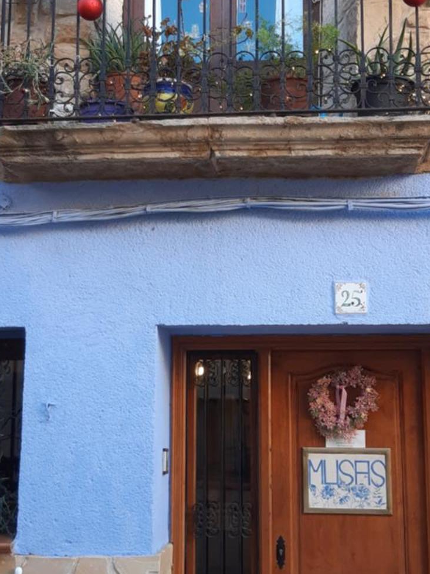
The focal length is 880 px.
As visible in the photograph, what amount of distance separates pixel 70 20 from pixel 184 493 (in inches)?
109

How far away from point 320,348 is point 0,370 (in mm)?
1827

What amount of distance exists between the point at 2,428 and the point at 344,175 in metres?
2.33

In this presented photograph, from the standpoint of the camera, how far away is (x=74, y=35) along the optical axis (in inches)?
196

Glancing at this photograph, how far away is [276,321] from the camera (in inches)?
178

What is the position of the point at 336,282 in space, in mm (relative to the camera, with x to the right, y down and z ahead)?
(622, -25, 4521)

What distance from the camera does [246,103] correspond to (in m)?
4.67

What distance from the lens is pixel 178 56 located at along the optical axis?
4527 mm

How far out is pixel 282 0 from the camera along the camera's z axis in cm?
465

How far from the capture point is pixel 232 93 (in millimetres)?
4452

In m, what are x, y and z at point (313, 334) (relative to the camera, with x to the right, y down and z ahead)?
(0.55, 0.26, 4.91)

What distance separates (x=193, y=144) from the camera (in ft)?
14.3

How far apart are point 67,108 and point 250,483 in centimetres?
233

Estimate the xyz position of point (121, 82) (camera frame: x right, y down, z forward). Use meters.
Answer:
(-0.50, -1.08, 4.70)

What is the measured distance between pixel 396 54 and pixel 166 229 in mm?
1482

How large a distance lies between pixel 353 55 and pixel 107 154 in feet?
4.73

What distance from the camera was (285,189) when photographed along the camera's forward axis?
15.3 ft

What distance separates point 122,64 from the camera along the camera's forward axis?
4.72 meters
